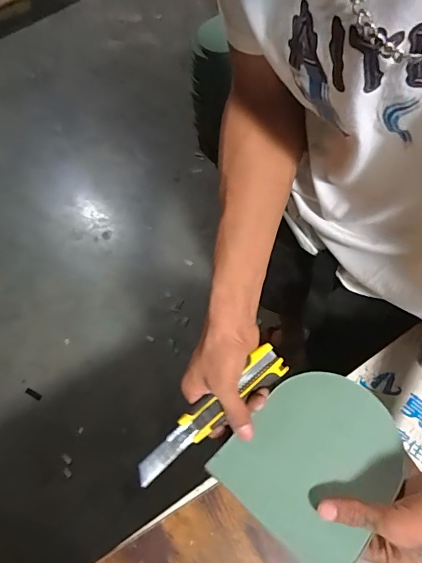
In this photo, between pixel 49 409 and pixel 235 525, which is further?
pixel 49 409

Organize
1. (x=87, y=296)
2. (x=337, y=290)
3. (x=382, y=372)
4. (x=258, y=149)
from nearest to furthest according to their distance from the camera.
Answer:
(x=258, y=149) < (x=382, y=372) < (x=337, y=290) < (x=87, y=296)

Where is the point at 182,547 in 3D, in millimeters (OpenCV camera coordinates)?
(-31, 287, 447)

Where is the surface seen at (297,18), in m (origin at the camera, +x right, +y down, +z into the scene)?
(0.050, -0.152, 0.239)

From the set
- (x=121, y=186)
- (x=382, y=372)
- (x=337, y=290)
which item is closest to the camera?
(x=382, y=372)

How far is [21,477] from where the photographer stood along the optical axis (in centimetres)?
123.6

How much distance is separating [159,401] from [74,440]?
0.291m

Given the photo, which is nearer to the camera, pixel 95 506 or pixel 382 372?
pixel 382 372

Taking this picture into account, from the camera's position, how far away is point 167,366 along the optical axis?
1.452 m

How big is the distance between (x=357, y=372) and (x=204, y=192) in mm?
1277

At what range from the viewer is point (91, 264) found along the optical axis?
1.633m

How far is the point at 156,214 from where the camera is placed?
5.682ft

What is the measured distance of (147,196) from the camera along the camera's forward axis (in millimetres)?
1879

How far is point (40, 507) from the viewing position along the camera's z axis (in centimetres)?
121.6

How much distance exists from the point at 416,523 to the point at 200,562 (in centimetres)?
22.8

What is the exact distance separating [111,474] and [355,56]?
1.362 m

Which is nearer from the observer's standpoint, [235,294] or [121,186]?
[235,294]

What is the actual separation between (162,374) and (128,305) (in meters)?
0.274

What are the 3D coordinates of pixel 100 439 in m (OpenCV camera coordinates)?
(-0.355, 0.508, 1.336)

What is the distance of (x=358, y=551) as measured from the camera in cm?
35.9

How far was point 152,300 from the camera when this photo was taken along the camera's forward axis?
1488mm

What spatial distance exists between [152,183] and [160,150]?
0.238 m

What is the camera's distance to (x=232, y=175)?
420 millimetres
